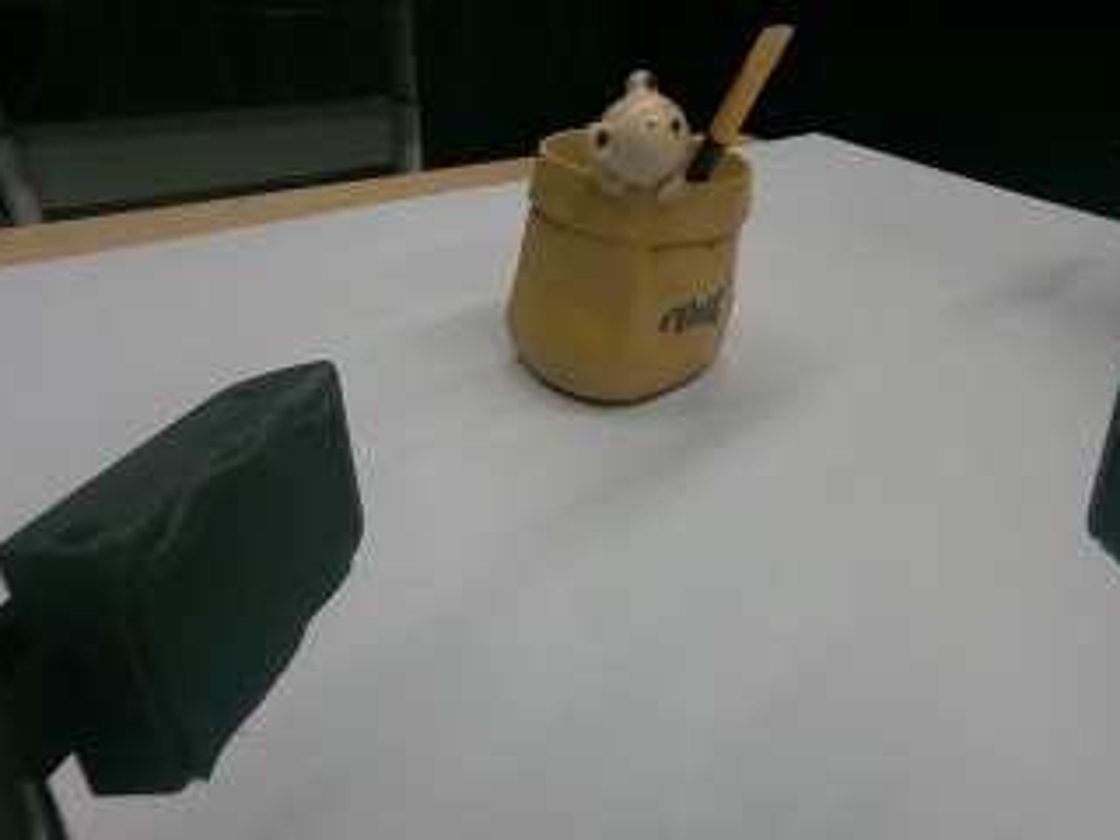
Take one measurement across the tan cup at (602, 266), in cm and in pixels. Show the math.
True size ≈ 7.5 cm
Endpoints: (524, 254), (734, 288)
Size in pixels = √((734 - 524)² + (288 - 254)²) = 213 px
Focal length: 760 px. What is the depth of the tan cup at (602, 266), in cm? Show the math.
Depth = focal length · true size / size in pixels = 760 · 7.5 / 213 = 26.8 cm
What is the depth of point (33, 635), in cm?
5.5
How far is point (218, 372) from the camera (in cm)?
26.1
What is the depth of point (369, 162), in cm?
178.4
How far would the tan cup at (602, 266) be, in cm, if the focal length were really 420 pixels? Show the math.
Depth = focal length · true size / size in pixels = 420 · 7.5 / 213 = 14.8 cm
